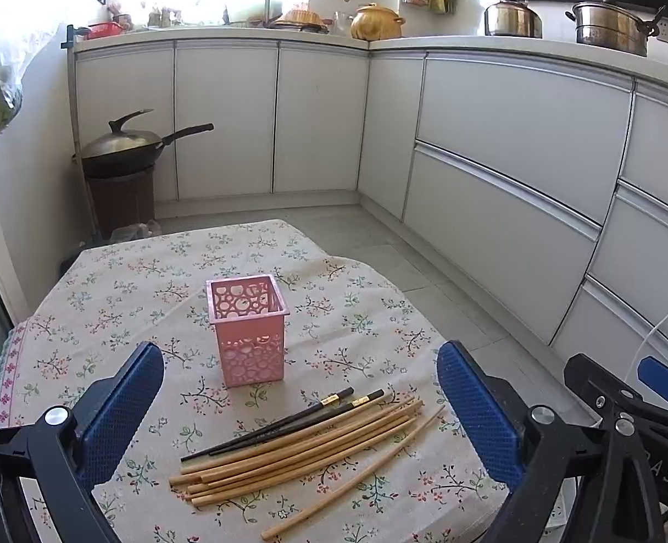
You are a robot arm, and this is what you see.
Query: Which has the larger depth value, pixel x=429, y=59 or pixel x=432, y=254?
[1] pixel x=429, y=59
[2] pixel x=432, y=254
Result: [2] pixel x=432, y=254
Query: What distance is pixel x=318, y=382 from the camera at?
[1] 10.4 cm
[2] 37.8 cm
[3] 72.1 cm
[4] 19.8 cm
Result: [2] 37.8 cm
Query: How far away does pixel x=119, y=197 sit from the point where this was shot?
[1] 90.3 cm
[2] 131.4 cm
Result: [1] 90.3 cm
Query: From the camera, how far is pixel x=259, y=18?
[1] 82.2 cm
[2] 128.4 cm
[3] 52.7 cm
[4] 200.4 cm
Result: [2] 128.4 cm
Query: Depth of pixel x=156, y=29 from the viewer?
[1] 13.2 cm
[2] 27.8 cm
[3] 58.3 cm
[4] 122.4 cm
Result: [4] 122.4 cm
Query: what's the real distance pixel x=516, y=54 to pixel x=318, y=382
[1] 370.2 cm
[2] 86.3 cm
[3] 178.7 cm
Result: [2] 86.3 cm
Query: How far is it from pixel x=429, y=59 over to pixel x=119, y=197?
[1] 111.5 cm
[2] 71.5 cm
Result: [1] 111.5 cm
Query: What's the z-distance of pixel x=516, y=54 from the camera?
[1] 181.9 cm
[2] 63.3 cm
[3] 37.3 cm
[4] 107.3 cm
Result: [2] 63.3 cm
